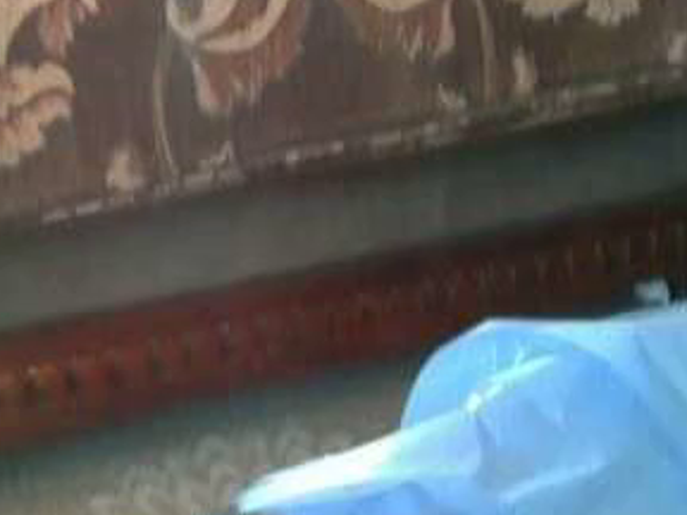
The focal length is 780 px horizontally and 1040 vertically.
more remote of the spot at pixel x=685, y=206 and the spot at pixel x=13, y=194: spot at pixel x=685, y=206
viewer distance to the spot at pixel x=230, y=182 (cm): 70.5
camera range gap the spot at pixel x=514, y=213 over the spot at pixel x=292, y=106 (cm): 23.4
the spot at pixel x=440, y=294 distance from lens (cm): 89.6
